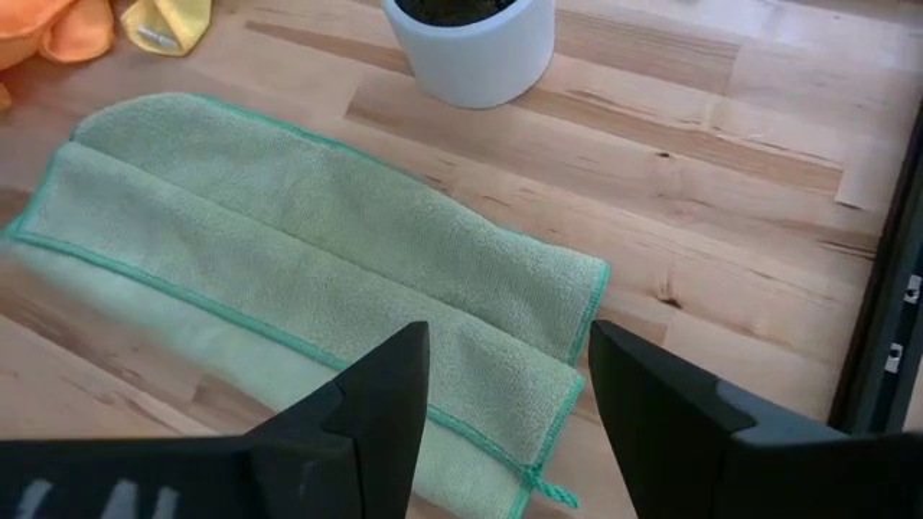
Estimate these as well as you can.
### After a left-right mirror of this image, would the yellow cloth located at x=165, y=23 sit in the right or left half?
right

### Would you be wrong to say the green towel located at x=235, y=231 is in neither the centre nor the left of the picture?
yes

